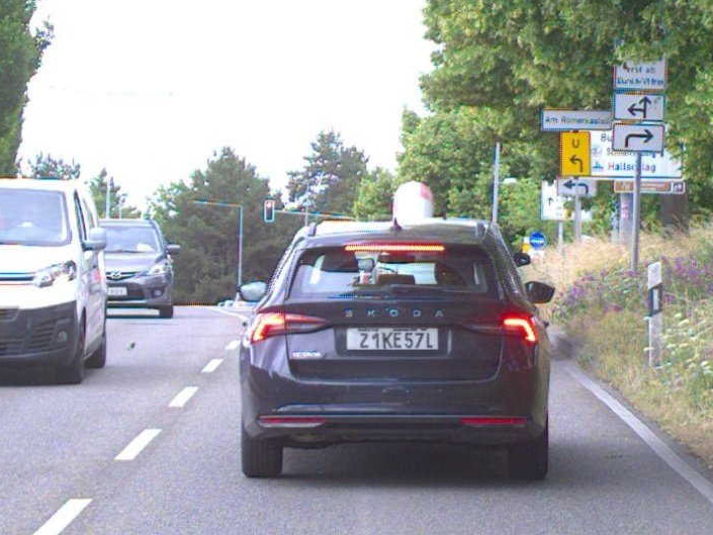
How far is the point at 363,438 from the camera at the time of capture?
726 inches

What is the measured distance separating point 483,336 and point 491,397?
0.33 m

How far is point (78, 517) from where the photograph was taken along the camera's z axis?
56.6 ft

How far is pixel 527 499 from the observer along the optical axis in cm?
1881

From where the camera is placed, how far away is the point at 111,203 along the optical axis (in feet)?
106

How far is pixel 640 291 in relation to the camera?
37374mm

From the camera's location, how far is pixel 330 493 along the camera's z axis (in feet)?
62.3

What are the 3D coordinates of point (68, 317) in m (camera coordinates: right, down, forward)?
(-2.56, 0.44, 30.94)

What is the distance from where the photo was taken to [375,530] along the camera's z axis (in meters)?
16.8

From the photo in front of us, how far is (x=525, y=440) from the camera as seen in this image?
18.5 metres

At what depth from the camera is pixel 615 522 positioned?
57.0 feet

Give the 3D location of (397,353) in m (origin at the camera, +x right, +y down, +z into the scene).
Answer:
(0.22, 0.46, 18.50)

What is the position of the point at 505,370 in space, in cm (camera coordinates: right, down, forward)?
(79, 55, 1848)
